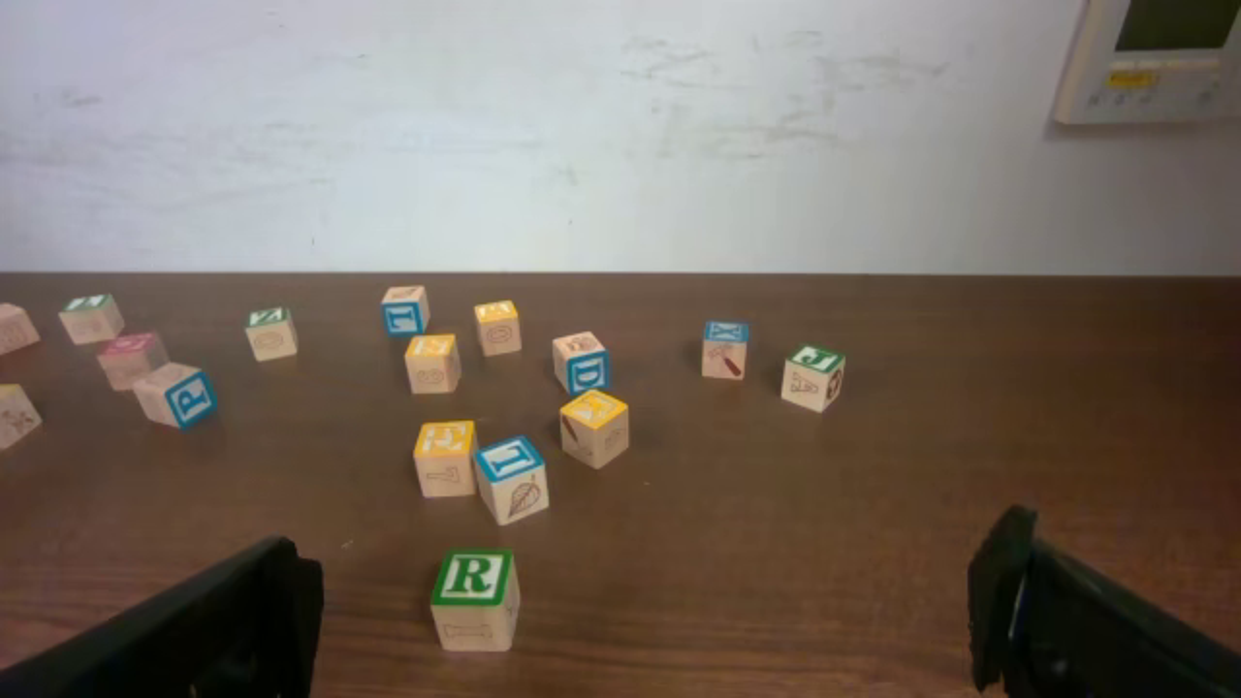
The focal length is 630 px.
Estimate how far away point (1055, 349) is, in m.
0.48
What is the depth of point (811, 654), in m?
0.27
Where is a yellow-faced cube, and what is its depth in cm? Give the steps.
Pixel: (592, 415)
Edges: (595, 390), (595, 466)
Apparent size = 466 - 390 = 76 px
Physical size ≈ 4.5 cm
Depth = focal length * physical size / apparent size = 630 * 4.5 / 76 = 37.3 cm
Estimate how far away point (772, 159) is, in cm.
57.2
